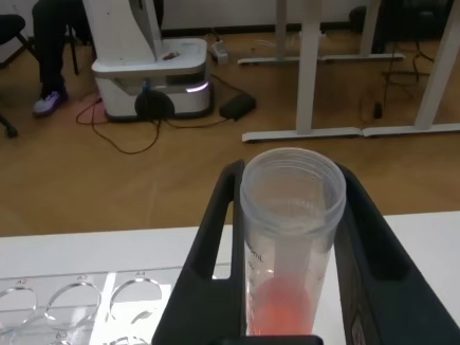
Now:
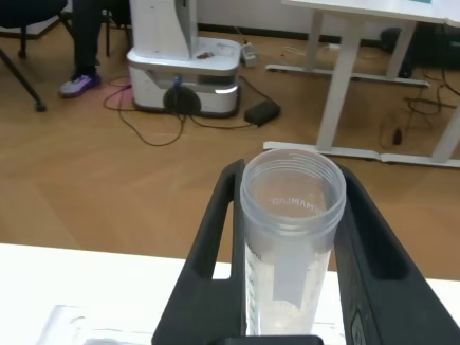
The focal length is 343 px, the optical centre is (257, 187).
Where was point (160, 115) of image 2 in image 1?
[134, 123]
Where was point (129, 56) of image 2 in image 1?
[93, 67]
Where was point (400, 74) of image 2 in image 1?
[373, 50]
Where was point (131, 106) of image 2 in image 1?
[104, 118]
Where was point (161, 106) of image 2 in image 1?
[134, 114]
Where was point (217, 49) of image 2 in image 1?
[182, 48]
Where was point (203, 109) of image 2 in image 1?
[177, 111]
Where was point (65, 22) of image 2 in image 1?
[29, 48]
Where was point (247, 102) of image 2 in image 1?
[221, 98]
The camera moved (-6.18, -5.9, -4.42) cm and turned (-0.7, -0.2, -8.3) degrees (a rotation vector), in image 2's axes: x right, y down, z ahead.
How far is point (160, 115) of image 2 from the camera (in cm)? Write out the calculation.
Match in image 1: (134, 123)
Lens distortion: small
Corrected for the turn = (134, 123) rotated by (0.7, 0.2, 8.3) degrees = (146, 102)
Disparity in x = 146 − 160 = -14 px
Pixels from centre = 146 − 257 = -111 px
Depth = (focal length × move right − pixels from centre × move ahead) / disparity = (343 × (-6.18) − (-111) × (-4.42)) / (-14) = (-2119.74 − 490.62) / (-14) = -2610.36 / (-14) = 186.5 cm
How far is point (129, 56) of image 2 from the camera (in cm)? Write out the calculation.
Match in image 1: (93, 67)
Lens distortion: small
Corrected for the turn = (93, 67) rotated by (0.7, 0.2, 8.3) degrees = (113, 40)
Disparity in x = 113 − 129 = -16 px
Pixels from centre = 113 − 257 = -144 px
Depth = (focal length × move right − pixels from centre × move ahead) / disparity = (343 × (-6.18) − (-144) × (-4.42)) / (-16) = (-2119.74 − 636.48) / (-16) = -2756.22 / (-16) = 172.3 cm
